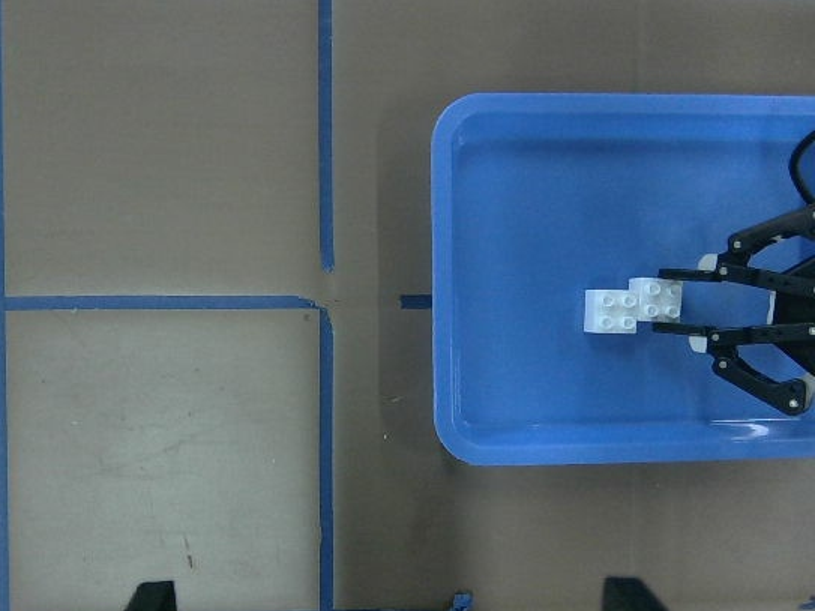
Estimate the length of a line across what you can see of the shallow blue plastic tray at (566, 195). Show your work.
Real size: about 26.4 cm
Edges: (623, 95), (623, 461)
Size in pixels = 461 - 95 = 366 px
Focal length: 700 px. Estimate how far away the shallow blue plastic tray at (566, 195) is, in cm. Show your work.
Depth = focal length * real size / size in pixels = 700 * 26.4 / 366 = 50.5 cm
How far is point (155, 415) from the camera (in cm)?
52.0
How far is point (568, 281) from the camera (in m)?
0.531
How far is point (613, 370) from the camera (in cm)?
53.5
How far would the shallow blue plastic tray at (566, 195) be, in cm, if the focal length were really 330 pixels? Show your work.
Depth = focal length * real size / size in pixels = 330 * 26.4 / 366 = 23.8 cm
